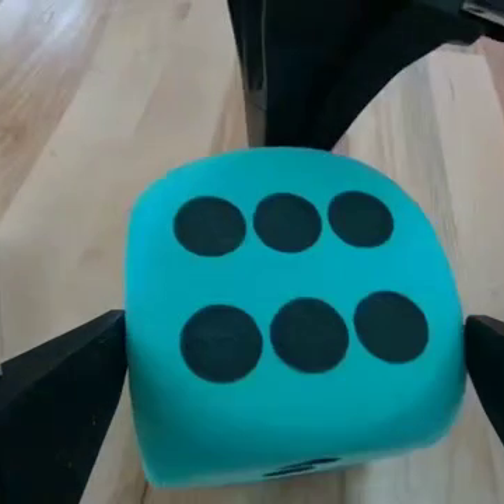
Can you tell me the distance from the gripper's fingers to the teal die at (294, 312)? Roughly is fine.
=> Around 0.01 m, I'd say.
